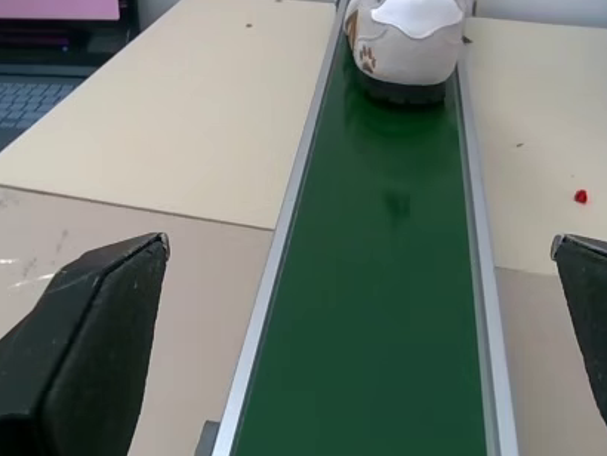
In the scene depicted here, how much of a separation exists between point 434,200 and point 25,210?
0.874 feet

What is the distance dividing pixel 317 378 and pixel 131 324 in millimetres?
124

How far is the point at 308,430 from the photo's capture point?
0.183 meters

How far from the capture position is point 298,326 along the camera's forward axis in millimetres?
217

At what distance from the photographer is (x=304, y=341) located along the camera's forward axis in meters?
0.212

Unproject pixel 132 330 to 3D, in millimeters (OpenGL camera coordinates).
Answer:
(-25, -15, -85)

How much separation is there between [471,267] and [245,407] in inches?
4.38

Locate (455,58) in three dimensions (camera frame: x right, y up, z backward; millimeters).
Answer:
(87, 97, -332)

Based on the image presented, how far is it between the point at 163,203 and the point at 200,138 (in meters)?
0.078

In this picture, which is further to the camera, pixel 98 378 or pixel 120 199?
pixel 120 199

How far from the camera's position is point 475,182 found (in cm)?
28.9

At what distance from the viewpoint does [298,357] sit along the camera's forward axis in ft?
0.674

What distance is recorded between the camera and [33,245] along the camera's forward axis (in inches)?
14.05

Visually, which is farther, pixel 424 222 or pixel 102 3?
pixel 102 3

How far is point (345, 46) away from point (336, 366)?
271mm

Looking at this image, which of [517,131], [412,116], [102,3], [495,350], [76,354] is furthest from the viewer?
[102,3]

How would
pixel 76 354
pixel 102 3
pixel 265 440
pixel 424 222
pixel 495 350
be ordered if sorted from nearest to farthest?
pixel 76 354, pixel 265 440, pixel 495 350, pixel 424 222, pixel 102 3

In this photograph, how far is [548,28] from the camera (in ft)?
1.877

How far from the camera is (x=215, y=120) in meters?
0.462

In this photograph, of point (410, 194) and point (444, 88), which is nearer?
point (410, 194)

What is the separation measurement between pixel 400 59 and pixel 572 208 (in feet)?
0.510

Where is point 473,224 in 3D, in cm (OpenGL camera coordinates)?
(7.7, 0.2, -26.3)

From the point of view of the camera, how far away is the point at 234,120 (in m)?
0.460
